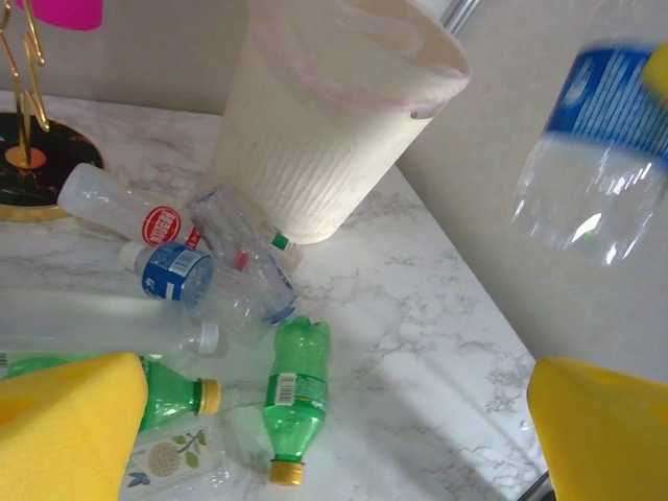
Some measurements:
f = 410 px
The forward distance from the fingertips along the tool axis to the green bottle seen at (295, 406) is 19.0 cm.
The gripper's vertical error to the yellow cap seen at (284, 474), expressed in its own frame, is 28.5 cm down.
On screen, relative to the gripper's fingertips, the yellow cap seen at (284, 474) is lower.
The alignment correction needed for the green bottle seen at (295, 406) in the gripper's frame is 3.9 cm left and 24.4 cm down.
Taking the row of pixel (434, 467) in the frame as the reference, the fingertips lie above it.
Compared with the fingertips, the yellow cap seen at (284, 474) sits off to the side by 4.7 cm left.
